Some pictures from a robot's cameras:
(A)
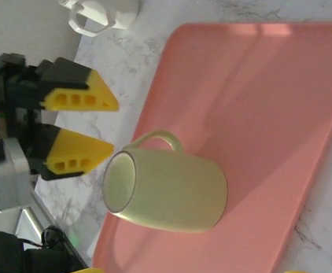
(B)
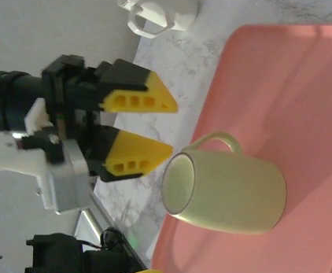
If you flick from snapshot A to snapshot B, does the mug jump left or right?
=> right
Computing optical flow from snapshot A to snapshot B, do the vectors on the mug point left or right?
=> right
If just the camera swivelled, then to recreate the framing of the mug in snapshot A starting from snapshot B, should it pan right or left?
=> right
